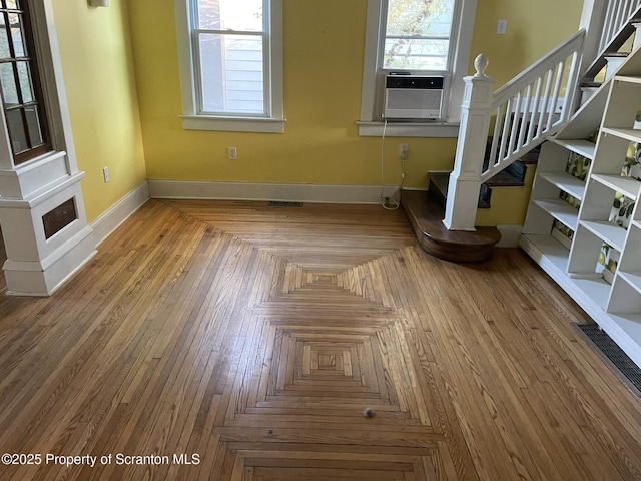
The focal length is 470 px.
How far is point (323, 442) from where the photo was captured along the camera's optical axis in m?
1.86

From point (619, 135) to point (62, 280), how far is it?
336 centimetres

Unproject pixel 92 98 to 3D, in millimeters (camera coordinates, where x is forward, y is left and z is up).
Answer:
(3432, 1647, 1024)

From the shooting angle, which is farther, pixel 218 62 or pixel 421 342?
pixel 218 62

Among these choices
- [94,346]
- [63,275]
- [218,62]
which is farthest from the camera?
[218,62]

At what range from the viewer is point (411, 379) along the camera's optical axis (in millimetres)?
2223

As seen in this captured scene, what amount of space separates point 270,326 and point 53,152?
1.75m

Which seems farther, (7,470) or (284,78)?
(284,78)

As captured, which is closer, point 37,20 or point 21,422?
point 21,422

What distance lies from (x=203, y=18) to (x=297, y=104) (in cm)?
107

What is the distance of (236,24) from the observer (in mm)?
4098

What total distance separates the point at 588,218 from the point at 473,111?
3.35ft

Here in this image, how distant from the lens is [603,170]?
282 centimetres

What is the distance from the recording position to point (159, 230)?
3873 millimetres

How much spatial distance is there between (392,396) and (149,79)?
3527 mm

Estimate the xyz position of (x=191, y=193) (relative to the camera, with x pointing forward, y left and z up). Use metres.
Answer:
(4.61, 1.25, 0.45)

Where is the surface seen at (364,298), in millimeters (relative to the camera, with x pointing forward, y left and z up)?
(2939, -270, -356)

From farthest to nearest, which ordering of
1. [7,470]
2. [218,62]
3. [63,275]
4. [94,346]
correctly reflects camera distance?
[218,62] → [63,275] → [94,346] → [7,470]

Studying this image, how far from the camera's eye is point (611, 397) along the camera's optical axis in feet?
6.98

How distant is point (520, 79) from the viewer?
3281 mm

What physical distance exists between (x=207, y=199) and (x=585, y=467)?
3.73 metres

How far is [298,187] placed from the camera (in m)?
4.59

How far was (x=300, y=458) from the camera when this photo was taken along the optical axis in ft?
5.87
